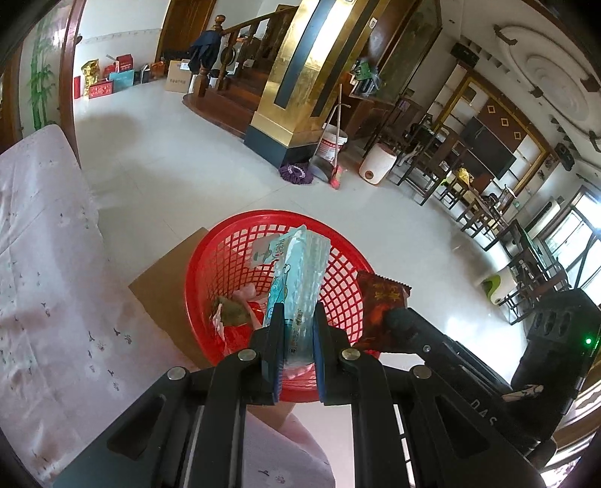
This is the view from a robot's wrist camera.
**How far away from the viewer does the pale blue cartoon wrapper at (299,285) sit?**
104 millimeters

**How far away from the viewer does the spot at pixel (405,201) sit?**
2450 millimeters

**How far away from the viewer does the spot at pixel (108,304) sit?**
153 millimeters

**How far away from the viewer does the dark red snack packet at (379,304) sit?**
149 millimeters

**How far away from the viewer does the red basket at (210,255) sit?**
213 millimeters

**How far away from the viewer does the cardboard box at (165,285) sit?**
333 millimeters

